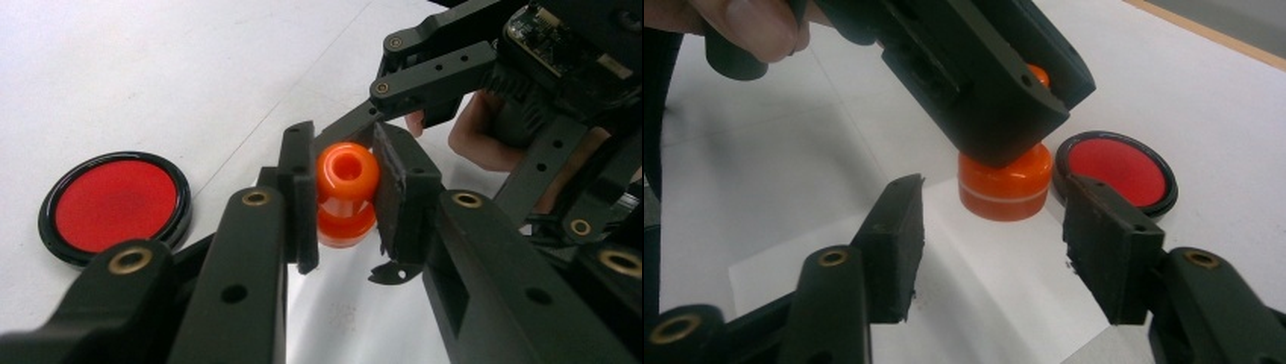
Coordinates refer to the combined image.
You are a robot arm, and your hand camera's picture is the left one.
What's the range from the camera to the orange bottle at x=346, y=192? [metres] 0.102m.
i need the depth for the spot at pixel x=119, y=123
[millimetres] 212mm.
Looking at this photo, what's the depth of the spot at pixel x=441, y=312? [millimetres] 78mm.
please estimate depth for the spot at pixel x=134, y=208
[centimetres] 16.8cm.
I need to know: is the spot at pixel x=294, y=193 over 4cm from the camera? Yes.
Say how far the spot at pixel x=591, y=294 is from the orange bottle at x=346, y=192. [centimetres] 6.2cm.
